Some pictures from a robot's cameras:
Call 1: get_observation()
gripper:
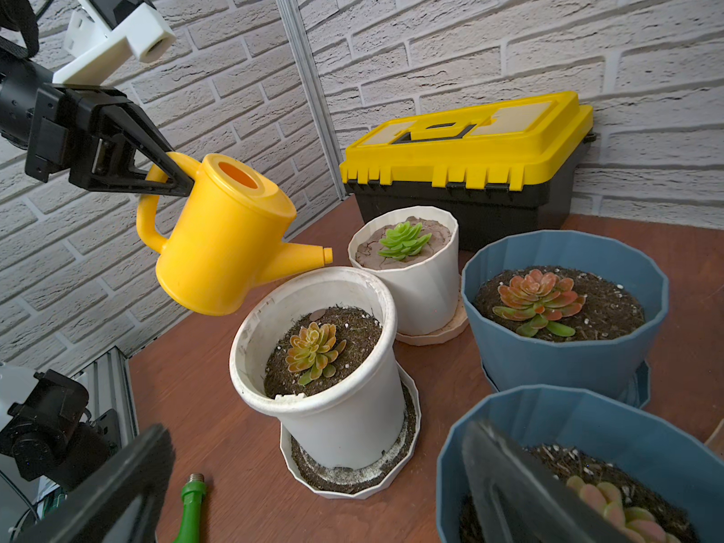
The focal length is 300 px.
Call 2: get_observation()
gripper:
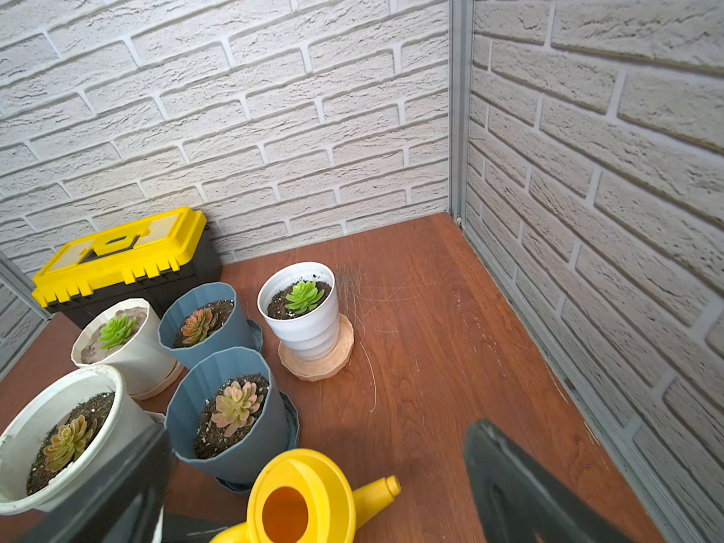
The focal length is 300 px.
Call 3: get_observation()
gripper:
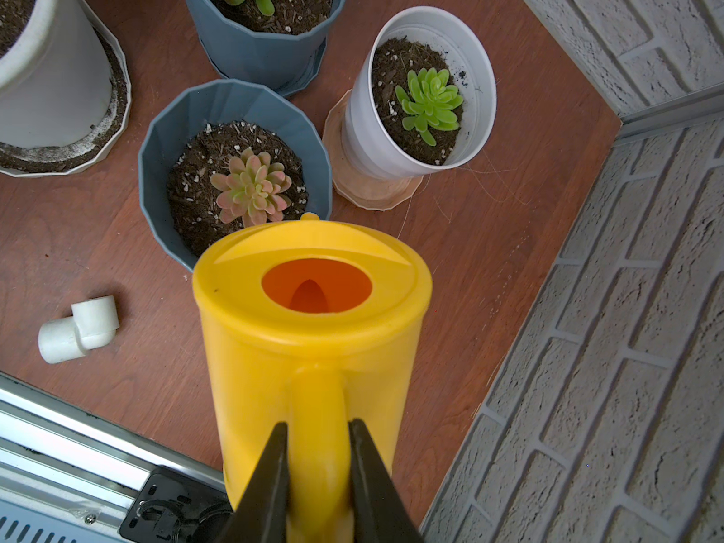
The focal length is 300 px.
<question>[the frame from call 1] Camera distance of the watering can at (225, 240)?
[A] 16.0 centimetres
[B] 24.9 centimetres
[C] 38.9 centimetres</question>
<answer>[B]</answer>
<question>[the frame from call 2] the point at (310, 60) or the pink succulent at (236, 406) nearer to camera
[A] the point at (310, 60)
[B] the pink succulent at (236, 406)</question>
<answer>[B]</answer>
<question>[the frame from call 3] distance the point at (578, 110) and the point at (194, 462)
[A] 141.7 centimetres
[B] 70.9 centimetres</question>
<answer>[B]</answer>
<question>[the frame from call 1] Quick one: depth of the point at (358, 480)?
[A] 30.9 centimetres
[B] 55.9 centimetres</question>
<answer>[A]</answer>
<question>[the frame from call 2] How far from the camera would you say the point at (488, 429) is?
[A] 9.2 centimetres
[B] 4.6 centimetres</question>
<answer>[A]</answer>
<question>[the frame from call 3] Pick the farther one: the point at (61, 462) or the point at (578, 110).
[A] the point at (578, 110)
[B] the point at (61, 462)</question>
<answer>[A]</answer>
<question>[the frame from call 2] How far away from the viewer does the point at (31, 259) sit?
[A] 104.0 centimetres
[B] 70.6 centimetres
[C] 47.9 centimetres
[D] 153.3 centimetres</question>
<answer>[B]</answer>
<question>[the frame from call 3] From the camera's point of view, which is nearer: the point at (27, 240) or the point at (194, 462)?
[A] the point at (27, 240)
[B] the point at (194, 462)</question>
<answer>[A]</answer>
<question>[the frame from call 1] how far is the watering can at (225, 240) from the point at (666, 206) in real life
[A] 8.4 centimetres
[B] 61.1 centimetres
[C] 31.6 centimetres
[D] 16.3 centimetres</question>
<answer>[B]</answer>
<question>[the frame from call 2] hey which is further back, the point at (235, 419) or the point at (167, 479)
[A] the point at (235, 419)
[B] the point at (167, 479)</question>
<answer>[A]</answer>
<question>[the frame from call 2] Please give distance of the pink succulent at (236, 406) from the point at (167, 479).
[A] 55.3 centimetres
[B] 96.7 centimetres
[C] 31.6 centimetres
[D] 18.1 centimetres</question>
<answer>[C]</answer>
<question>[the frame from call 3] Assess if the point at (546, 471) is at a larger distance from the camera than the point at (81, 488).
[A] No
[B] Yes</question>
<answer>[B]</answer>
